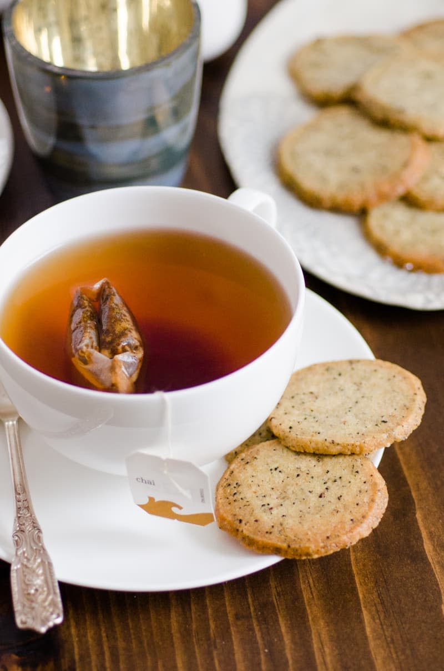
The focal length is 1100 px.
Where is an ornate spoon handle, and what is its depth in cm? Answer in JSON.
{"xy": [30, 554], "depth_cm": 35.1}
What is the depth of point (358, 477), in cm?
37.1
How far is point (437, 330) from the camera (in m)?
0.474
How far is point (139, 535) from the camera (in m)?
0.366
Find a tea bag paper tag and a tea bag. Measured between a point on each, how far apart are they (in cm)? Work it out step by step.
Tea bag paper tag: pixel (170, 489), depth ~ 35.7 cm
Tea bag: pixel (104, 338), depth ~ 38.6 cm
Gap in the image plane ~ 5.5 cm
Depth gap = 38.6 - 35.7 = 2.9 cm
Distance = sqrt(gap in the image plane**2 + depth gap**2) = sqrt(5.5**2 + 2.9**2) = 6.2 cm
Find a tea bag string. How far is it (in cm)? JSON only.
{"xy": [170, 446], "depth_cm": 35.5}
